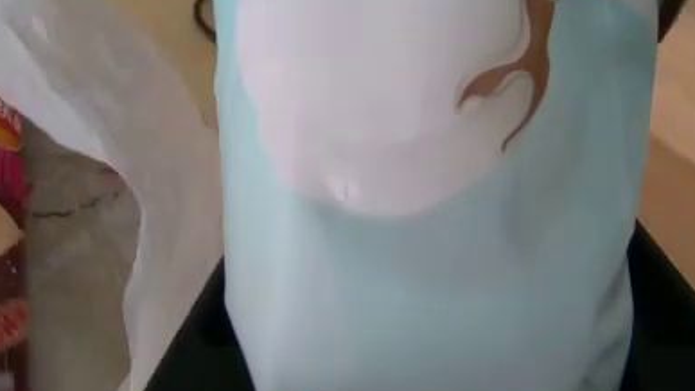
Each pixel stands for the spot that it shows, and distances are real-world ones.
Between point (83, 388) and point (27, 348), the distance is 0.03 meters.
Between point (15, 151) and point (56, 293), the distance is 0.07 meters.
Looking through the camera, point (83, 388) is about 0.26 meters away.
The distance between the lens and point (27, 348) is 0.24 meters.
